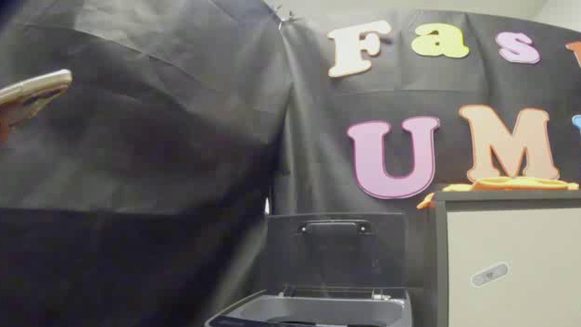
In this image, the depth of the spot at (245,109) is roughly 89.5cm.
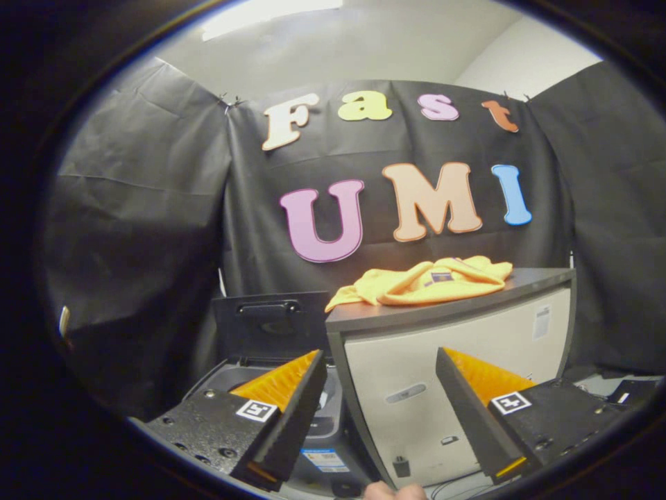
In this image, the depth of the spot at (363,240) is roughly 75.1cm.
